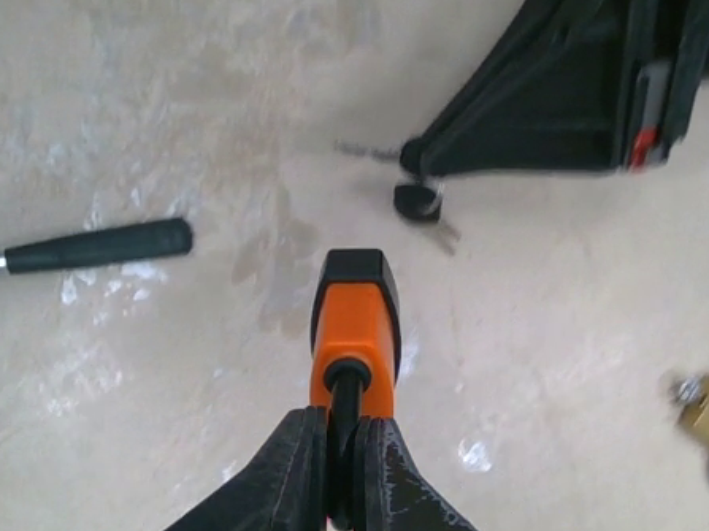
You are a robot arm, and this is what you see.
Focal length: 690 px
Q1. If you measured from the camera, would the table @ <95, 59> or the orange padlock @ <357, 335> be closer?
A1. orange padlock

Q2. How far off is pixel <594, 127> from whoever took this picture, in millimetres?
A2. 285

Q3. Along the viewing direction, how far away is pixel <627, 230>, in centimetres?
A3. 39.4

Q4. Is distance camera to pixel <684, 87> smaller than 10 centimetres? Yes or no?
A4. No.

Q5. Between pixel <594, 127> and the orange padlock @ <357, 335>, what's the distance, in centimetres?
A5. 17.8

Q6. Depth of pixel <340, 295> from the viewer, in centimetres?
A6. 17.1

